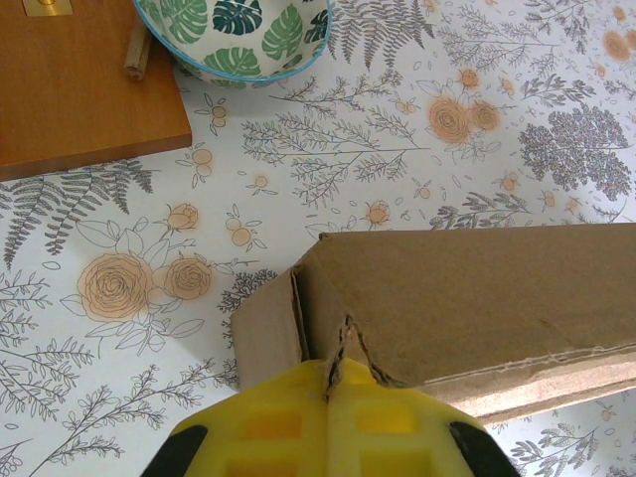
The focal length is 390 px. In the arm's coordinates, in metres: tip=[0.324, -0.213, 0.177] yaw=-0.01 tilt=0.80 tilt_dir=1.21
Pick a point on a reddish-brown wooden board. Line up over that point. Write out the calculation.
Reddish-brown wooden board: pixel (70, 89)
Spot straight below the gripper: (249, 366)
Offset right in the picture ≈ -0.112 m
Offset up in the picture ≈ 0.159 m
Picture right, in the arm's axes = (cos(yaw), sin(yaw)) = (cos(-0.01), sin(-0.01)) = (1.000, -0.010)
Picture up, in the arm's axes = (-sin(yaw), cos(yaw)) = (0.010, 1.000)
Move = offset right × picture right + offset up × picture up = -0.112 × (1.000, -0.010) + 0.159 × (0.010, 1.000) = (-0.110, 0.160) m
Target = tip + move = (0.324, -0.213) + (-0.110, 0.160) = (0.214, -0.053) m
Length of the move = √((-0.110)² + 0.160²) = 0.194 m
Lined up before the move (within 0.02 m)? 0.194 ≥ 0.02, so no
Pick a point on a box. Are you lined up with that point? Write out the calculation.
Box: pixel (467, 298)
Spot straight below the gripper: (249, 366)
Offset right in the picture ≈ 0.035 m
Offset up in the picture ≈ 0.019 m
Picture right, in the arm's axes = (cos(yaw), sin(yaw)) = (cos(-0.01), sin(-0.01)) = (1.000, -0.010)
Picture up, in the arm's axes = (-sin(yaw), cos(yaw)) = (0.010, 1.000)
Move = offset right × picture right + offset up × picture up = 0.035 × (1.000, -0.010) + 0.019 × (0.010, 1.000) = (0.035, 0.019) m
Target = tip + move = (0.324, -0.213) + (0.035, 0.019) = (0.359, -0.194) m
Length of the move = √(0.035² + 0.019²) = 0.040 m
Lined up (within 0.02 m)? 0.040 ≥ 0.02, so no
